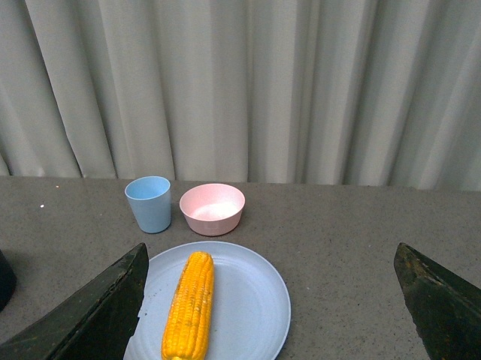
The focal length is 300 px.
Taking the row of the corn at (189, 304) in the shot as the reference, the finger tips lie above it.
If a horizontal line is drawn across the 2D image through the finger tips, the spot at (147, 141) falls above it.
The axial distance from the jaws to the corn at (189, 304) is 6 in.
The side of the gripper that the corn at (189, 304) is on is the left.
